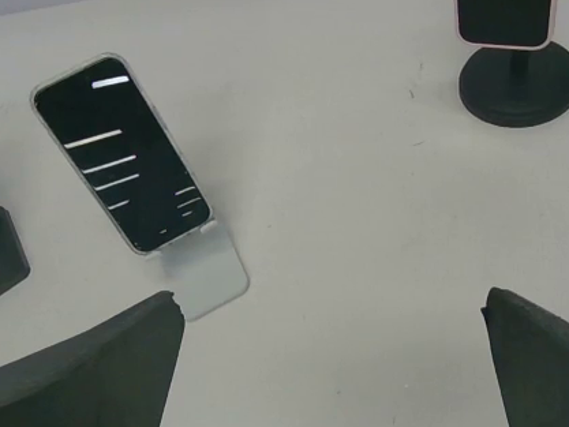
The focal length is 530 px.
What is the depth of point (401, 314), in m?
0.412
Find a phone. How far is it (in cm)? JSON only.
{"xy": [96, 112], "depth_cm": 38.7}
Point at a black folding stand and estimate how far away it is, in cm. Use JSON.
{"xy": [508, 87], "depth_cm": 50.0}
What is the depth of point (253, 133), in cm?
56.2
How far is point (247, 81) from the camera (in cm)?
61.1
